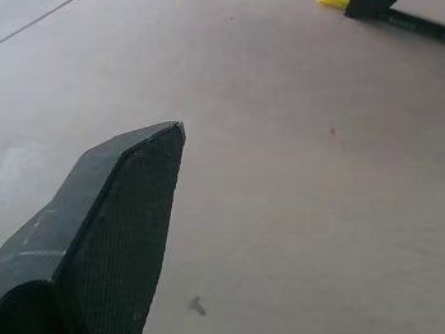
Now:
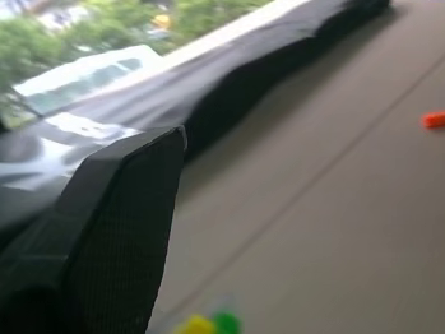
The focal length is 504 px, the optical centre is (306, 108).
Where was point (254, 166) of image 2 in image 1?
out of view
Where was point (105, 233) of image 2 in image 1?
on the gripper
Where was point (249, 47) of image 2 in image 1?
out of view
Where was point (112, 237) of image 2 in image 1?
on the gripper
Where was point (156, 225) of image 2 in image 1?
on the gripper
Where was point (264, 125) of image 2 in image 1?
out of view
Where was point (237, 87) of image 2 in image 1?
out of view
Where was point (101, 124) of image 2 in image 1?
out of view
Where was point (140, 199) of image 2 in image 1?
on the gripper
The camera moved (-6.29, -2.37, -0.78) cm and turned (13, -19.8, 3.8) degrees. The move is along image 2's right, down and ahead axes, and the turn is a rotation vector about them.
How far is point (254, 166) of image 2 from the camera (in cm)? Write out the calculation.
In image 1: out of view, so can't triangulate
Depth ~ 41.0 cm
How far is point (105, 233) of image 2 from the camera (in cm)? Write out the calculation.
In image 1: it moves with the camera, so can't triangulate
Depth ~ 6.6 cm
